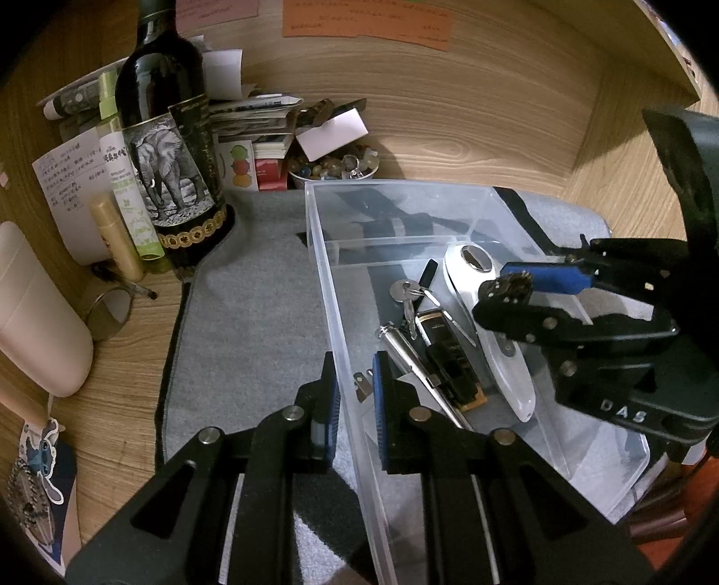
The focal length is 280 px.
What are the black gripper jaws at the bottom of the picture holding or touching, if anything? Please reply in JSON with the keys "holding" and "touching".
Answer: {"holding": null, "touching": "possibly the rim of the clear plastic bin, which is between the jaws"}
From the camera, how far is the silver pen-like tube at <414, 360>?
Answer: 17.1 centimetres
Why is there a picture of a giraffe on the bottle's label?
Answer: It's an elephant, not a giraffe.
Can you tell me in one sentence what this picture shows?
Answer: Black robotic grippers are working around a clear plastic bin of small items, including keys, on a grey mat, with a dark bottle and assorted clutter on the wooden desk behind.
